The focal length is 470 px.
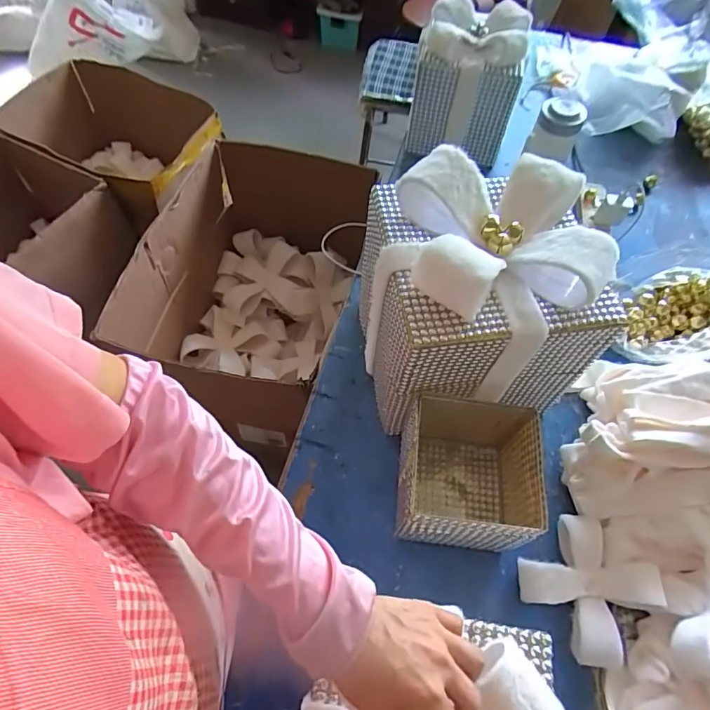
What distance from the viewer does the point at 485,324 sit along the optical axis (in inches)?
21.60

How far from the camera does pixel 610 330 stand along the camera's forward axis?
581 mm

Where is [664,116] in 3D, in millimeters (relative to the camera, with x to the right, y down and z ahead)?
(838, -646, 1283)

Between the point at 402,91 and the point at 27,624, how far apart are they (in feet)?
6.413

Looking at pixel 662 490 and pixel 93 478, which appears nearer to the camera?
pixel 93 478

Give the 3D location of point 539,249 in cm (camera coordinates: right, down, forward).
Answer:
(22.4, -12.8, 57.6)

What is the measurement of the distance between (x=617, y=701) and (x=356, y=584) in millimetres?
463

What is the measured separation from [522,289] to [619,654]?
0.465 meters

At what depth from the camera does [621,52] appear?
1710mm

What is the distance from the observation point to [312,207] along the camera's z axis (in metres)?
1.482

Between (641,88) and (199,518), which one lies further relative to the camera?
(641,88)

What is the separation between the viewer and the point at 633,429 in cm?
65.0

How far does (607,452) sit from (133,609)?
0.628 metres

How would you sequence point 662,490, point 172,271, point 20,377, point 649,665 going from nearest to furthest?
point 20,377 → point 649,665 → point 662,490 → point 172,271

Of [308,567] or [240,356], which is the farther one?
[240,356]

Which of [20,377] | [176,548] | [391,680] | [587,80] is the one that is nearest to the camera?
[20,377]

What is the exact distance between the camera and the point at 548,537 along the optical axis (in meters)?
0.692

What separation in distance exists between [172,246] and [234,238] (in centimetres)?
41.7

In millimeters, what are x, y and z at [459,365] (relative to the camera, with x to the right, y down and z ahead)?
(130, 13, 590)

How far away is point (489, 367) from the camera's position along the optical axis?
612 mm

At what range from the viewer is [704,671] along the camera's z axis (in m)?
0.536

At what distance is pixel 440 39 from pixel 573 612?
1.187 m

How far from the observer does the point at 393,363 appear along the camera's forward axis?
2.022 feet
